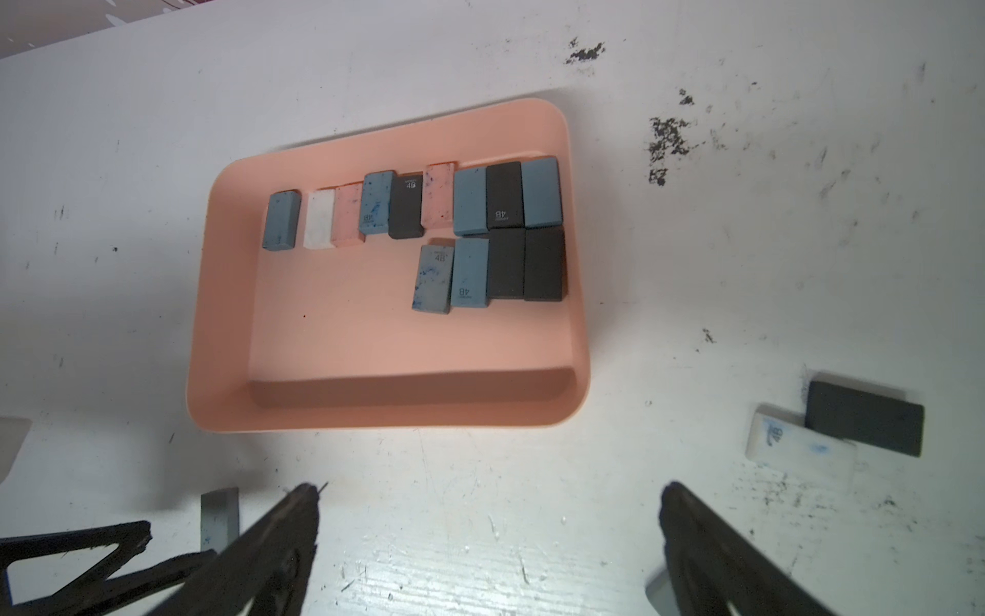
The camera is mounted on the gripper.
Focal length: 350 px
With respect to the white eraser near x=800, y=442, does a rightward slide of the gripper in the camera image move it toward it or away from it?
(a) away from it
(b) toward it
(b) toward it
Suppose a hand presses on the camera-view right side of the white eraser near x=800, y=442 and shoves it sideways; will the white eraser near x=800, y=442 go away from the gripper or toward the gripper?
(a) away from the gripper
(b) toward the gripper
(b) toward the gripper
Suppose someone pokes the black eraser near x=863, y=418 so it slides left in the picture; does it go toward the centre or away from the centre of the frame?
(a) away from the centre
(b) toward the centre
(b) toward the centre
